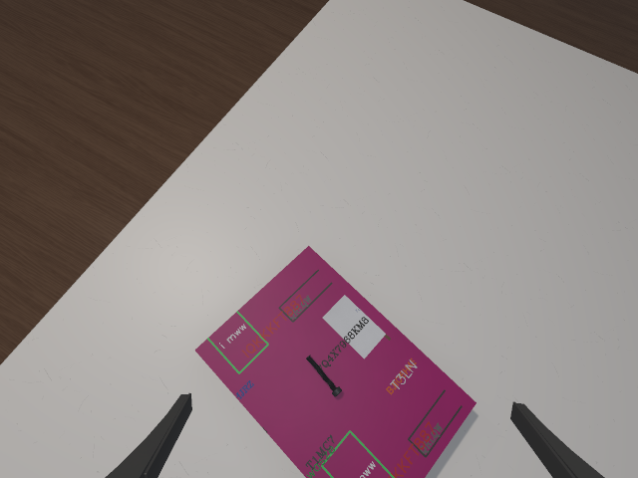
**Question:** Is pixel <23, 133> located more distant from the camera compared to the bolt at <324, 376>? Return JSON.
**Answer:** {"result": true}

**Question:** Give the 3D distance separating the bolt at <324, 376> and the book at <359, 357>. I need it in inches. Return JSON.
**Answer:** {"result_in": 1.6}

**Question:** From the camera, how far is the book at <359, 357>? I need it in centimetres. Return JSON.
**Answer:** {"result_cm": 34.7}

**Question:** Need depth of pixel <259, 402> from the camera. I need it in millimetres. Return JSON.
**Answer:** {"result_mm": 324}

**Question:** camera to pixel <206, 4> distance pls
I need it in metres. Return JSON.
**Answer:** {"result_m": 1.767}

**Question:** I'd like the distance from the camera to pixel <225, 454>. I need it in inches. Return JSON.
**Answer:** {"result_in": 13.1}

